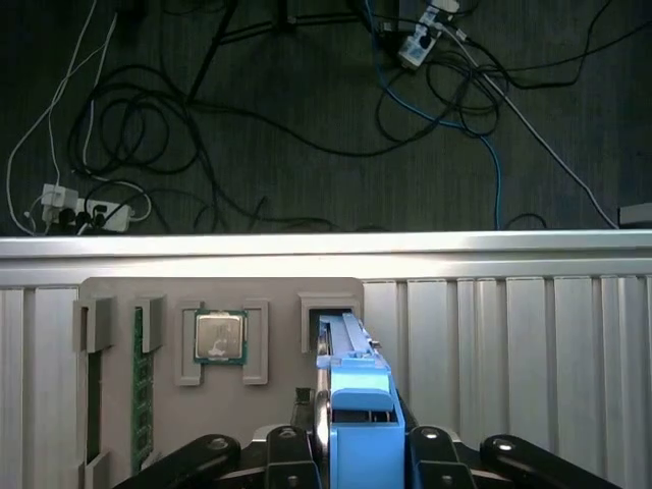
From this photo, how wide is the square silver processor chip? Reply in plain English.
It measures about 1.3 inches.
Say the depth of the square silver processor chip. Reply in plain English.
11.1 inches, roughly.
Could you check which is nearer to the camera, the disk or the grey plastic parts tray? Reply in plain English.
The disk, by the look of it.
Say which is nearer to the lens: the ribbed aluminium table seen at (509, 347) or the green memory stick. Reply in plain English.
The green memory stick, I think.
